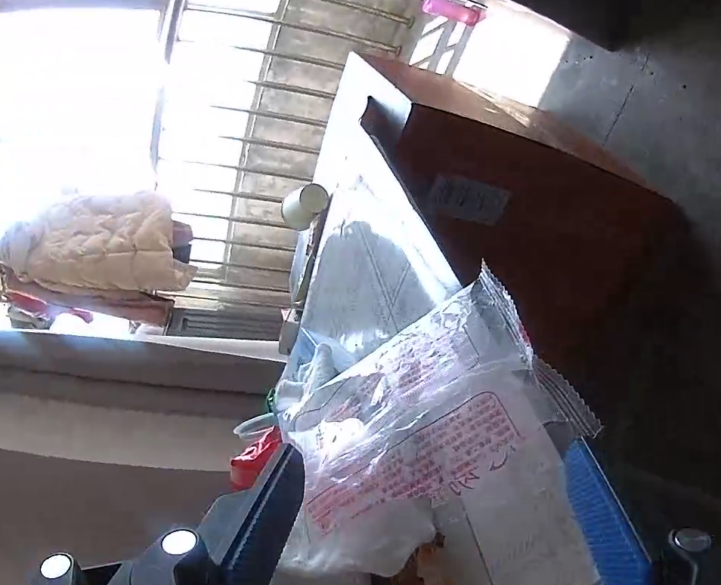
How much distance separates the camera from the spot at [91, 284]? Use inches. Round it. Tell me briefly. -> The spot at [91, 284] lies at roughly 68 in from the camera.
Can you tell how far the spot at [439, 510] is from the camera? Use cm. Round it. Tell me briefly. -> The estimated depth of the spot at [439, 510] from the camera is 19 cm.
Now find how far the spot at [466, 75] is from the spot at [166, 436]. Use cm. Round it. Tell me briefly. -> Taking depth into account, the spot at [166, 436] and the spot at [466, 75] are 143 cm apart.
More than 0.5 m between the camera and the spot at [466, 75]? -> yes
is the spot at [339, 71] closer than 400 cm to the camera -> yes
